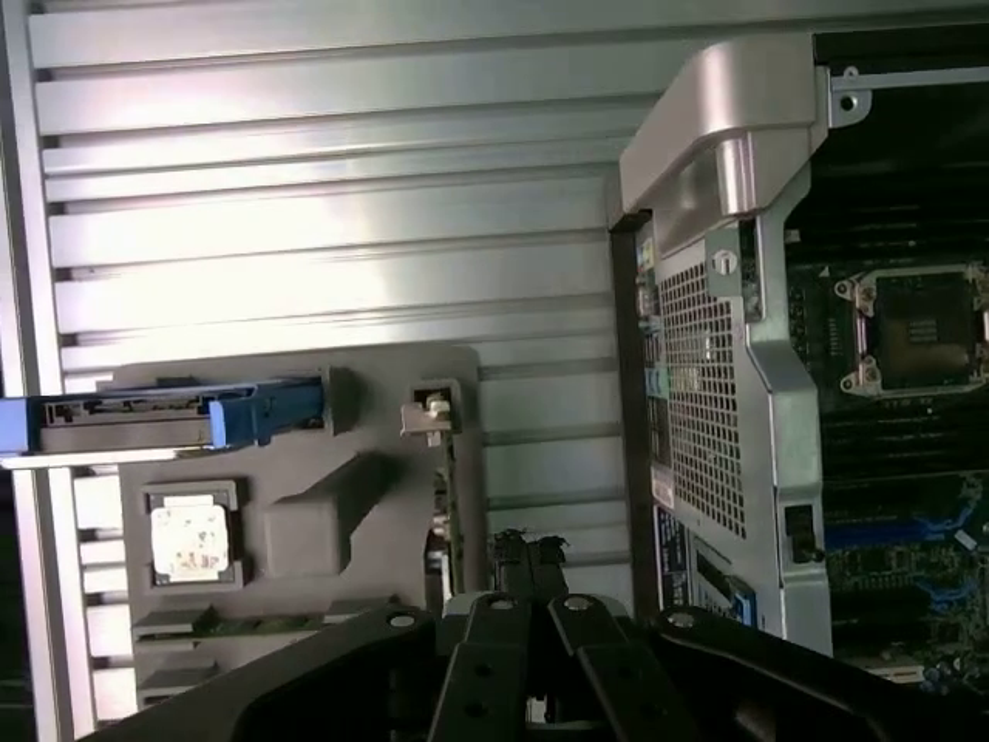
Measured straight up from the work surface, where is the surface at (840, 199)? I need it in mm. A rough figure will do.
17 mm
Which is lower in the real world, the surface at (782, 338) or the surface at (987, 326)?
the surface at (987, 326)
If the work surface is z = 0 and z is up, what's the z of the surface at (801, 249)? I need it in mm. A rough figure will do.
17 mm
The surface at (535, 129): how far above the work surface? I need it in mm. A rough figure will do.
0 mm
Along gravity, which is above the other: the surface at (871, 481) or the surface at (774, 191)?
the surface at (774, 191)
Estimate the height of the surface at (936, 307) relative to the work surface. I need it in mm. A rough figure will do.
15 mm
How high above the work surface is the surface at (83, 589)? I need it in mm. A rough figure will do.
0 mm
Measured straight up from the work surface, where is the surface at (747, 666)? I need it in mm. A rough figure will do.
282 mm
